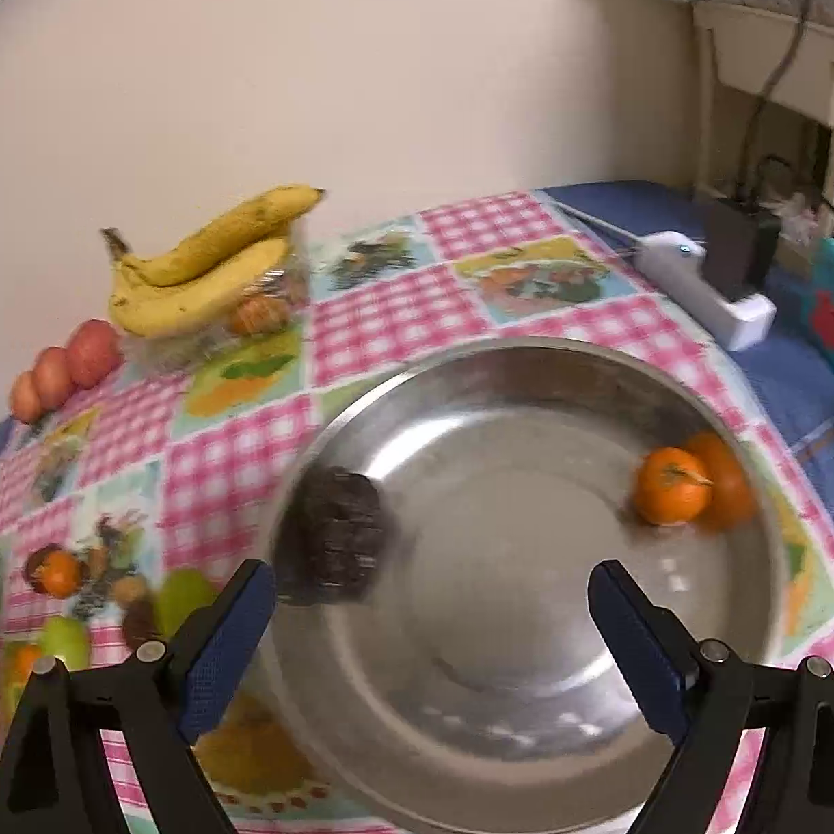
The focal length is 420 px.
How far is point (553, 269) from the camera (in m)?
0.299
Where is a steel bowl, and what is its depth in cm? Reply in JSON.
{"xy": [568, 787], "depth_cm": 11.4}
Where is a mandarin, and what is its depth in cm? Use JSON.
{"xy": [670, 486], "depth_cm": 15.7}
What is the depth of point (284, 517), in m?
0.184
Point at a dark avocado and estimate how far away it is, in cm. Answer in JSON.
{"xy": [339, 535], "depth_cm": 17.7}
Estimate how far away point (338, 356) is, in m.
0.277
